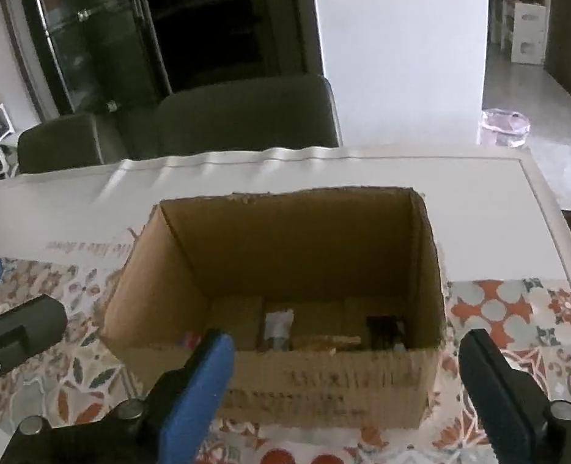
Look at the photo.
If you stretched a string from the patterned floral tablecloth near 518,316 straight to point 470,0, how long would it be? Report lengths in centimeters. 113.4 centimeters.
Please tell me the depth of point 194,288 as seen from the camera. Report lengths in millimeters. 392 millimeters.
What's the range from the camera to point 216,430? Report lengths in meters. 0.320 meters.
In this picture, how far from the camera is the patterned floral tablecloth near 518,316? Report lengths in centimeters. 33.2 centimeters.
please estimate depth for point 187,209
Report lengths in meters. 0.333 meters.
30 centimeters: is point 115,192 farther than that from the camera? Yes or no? Yes.
